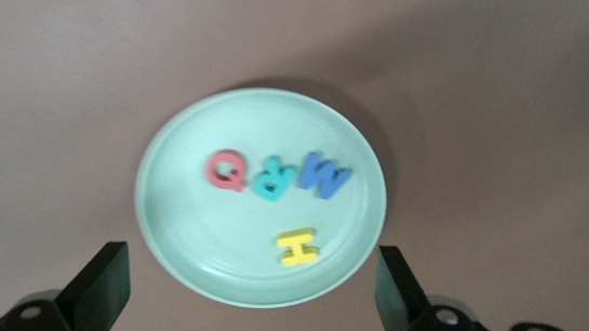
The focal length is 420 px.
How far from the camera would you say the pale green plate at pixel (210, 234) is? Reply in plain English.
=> 14.7in.
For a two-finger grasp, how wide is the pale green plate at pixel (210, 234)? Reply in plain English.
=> Best guess: 7.9in.
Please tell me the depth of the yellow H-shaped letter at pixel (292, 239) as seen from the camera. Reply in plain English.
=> Depth: 14.4in.
